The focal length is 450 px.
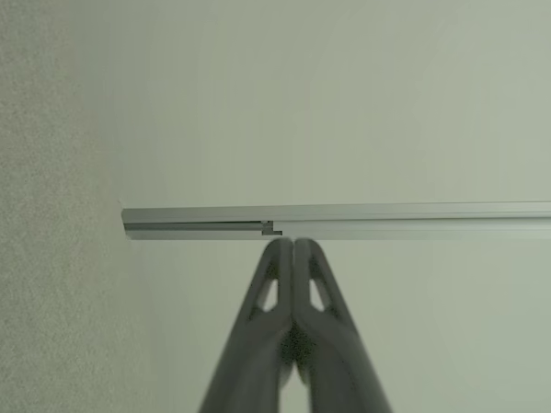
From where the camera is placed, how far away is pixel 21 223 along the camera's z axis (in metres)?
0.266

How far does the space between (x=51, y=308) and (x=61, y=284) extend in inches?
0.75

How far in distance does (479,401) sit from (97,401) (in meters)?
0.733

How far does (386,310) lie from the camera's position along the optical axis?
29.77 inches

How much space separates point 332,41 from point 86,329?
1.546 ft

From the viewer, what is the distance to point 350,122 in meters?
0.658

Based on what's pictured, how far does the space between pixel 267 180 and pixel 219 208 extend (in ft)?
0.282

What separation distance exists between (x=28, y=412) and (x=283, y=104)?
50.0cm

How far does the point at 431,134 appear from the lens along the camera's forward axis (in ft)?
2.144

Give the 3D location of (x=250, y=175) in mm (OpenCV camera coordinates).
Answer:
(-36, -49, 705)

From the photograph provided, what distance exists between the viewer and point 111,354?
0.385 metres

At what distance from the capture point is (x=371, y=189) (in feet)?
2.288

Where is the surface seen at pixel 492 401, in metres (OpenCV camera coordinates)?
(0.410, 0.368, 0.814)

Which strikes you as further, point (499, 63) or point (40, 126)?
point (499, 63)

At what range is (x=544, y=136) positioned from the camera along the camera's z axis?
638mm

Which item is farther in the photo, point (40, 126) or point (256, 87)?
point (256, 87)

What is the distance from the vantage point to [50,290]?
0.294m

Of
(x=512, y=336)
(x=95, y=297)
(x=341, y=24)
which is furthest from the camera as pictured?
(x=512, y=336)

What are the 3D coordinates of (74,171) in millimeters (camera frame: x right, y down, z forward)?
(-144, -25, 336)

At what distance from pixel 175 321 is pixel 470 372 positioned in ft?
1.780

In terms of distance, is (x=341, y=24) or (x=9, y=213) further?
(x=341, y=24)

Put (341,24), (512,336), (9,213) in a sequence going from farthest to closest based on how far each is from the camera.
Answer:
(512,336), (341,24), (9,213)

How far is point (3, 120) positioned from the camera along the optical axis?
0.840 ft
